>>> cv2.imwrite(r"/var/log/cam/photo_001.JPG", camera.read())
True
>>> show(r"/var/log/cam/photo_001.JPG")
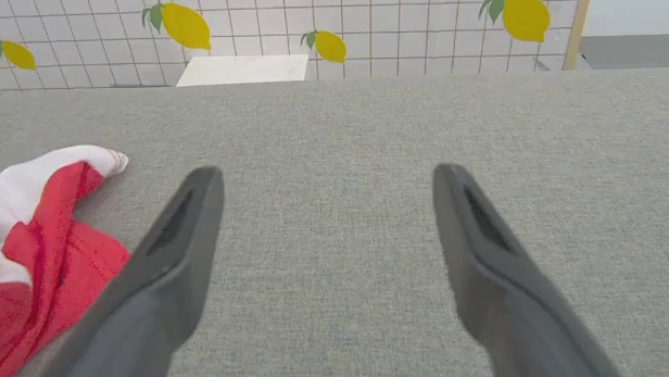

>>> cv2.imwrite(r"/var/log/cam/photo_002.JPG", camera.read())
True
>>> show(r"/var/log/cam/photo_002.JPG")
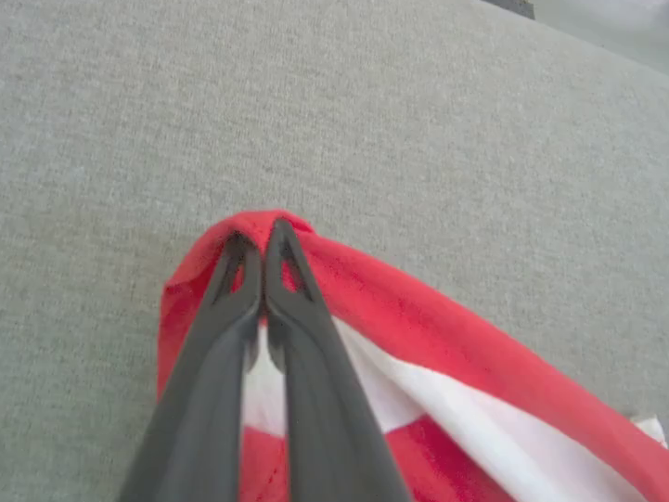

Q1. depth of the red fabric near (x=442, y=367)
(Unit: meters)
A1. 0.178m

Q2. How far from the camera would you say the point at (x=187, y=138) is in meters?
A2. 0.177m

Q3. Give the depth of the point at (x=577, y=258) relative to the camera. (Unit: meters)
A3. 0.254m

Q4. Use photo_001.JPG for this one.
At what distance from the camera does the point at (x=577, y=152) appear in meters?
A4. 0.337m

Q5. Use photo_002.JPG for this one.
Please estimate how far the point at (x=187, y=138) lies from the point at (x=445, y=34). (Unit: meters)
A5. 0.164m

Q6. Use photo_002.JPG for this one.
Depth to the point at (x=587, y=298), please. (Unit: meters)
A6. 0.251m

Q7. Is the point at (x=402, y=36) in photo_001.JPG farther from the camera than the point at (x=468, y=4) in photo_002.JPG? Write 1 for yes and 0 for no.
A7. 1

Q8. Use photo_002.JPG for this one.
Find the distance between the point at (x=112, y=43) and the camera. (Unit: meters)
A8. 0.172m

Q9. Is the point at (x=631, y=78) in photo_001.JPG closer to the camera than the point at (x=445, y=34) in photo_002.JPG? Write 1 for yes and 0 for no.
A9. 0

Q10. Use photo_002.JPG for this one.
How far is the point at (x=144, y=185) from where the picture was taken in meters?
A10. 0.166m

